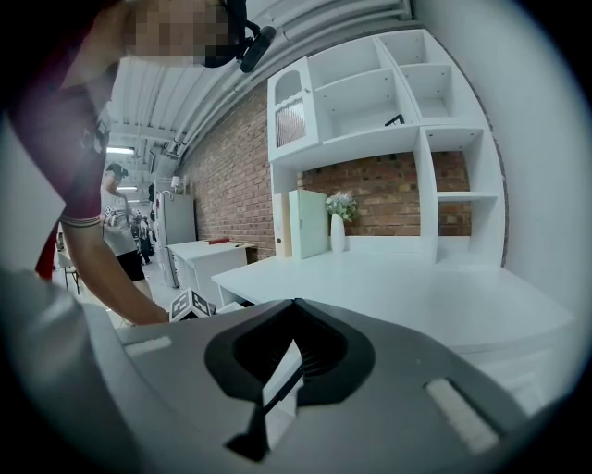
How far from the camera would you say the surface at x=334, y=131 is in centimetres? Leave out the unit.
70.8
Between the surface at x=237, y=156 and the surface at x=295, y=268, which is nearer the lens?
surface at x=295, y=268
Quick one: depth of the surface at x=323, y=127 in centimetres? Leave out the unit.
56.6
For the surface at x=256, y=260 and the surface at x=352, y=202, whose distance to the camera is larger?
surface at x=256, y=260
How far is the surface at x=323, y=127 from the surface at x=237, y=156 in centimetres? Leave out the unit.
113.9
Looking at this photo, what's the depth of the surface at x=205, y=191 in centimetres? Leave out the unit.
183.5
